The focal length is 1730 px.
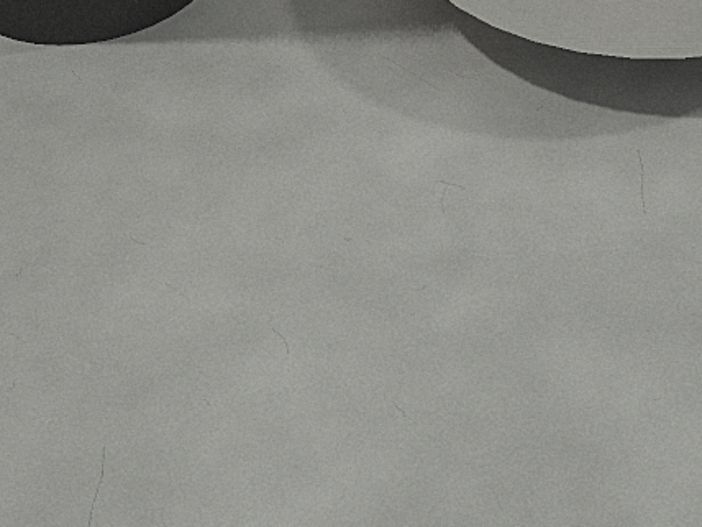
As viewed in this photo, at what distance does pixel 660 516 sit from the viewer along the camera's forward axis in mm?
401

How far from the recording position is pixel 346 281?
1.526 feet

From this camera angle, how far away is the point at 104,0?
0.542m

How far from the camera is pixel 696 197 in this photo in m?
0.476

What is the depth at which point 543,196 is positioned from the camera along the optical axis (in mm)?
482

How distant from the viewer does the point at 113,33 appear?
21.68 inches
